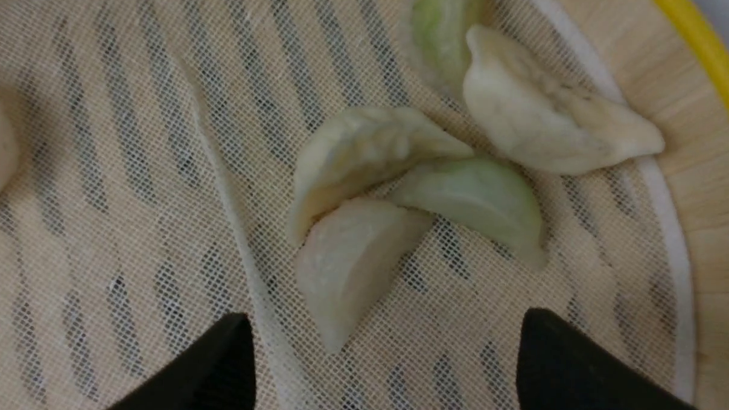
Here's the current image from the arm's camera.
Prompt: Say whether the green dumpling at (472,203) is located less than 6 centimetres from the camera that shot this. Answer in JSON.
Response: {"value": false}

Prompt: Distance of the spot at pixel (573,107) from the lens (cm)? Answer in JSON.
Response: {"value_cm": 15.8}

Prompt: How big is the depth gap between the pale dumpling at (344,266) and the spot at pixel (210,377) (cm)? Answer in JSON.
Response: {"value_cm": 6.1}

